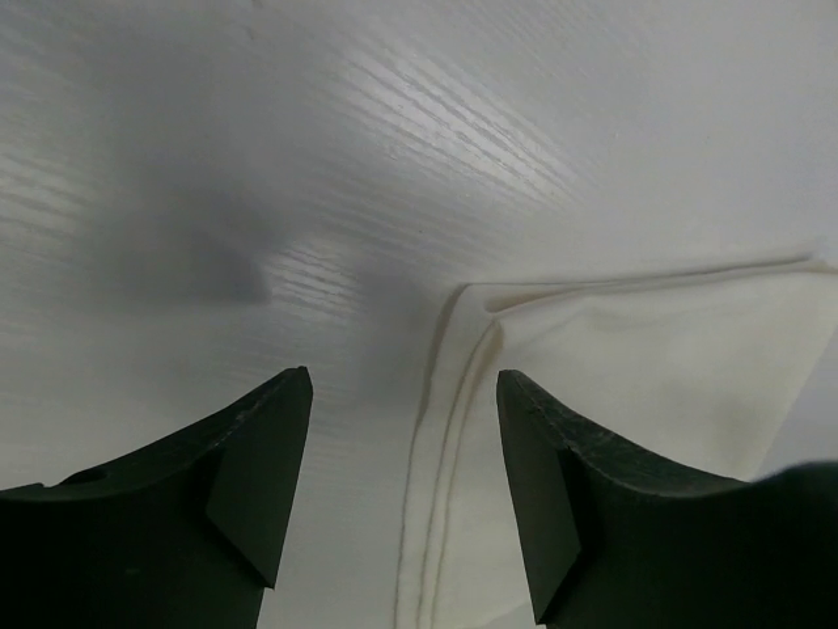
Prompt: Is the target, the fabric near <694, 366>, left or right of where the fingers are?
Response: right

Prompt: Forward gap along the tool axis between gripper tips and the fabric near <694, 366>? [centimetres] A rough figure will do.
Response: 8

